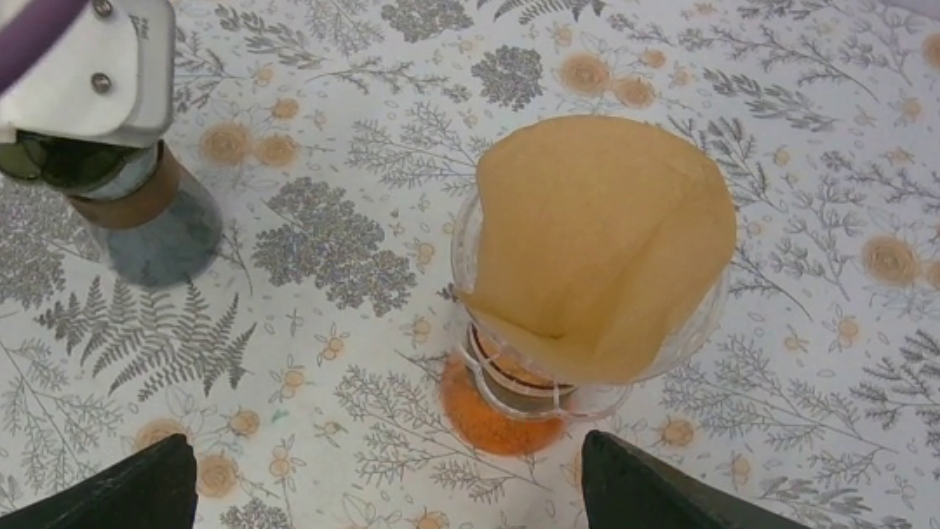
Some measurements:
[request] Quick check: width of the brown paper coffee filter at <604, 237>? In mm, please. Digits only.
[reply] 86
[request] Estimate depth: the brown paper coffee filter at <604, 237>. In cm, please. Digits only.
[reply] 29.3
